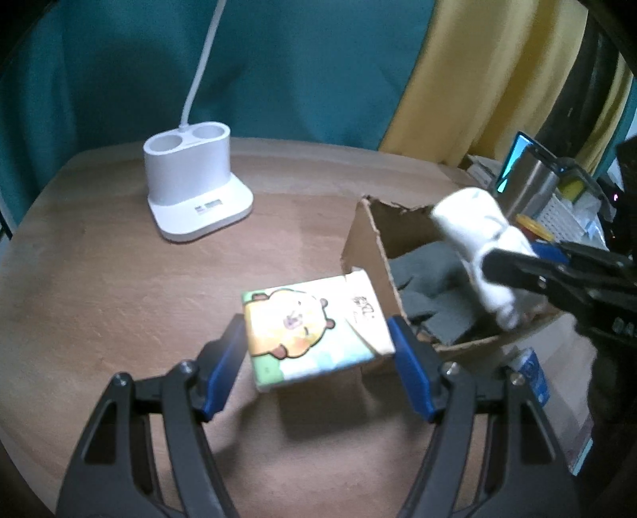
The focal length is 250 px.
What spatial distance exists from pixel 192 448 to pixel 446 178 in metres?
0.520

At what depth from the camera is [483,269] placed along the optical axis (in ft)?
0.365

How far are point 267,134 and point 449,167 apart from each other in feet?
1.305

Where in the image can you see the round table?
(99, 298)

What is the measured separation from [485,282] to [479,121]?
505mm

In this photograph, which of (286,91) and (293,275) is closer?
(293,275)

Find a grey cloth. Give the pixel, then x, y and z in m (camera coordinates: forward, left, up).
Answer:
(430, 279), at (0.181, -0.091, -0.017)

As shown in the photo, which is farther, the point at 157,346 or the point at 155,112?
the point at 155,112

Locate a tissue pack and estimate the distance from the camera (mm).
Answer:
(314, 324), 100 mm

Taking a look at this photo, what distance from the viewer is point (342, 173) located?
1.098 ft

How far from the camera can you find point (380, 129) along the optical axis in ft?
1.273

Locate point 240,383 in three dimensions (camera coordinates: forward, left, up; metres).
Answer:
(0.135, 0.049, -0.080)

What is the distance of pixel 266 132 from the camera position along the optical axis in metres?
0.356

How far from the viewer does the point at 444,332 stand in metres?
0.150

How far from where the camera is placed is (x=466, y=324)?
5.99 inches

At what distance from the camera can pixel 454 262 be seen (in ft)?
0.612

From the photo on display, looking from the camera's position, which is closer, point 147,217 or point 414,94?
point 147,217

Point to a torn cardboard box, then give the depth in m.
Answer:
(366, 247), 0.157 m

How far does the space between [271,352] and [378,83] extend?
1.313 feet

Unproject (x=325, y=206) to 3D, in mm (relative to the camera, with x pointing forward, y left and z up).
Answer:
(272, -8, 58)

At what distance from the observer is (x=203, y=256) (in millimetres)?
191
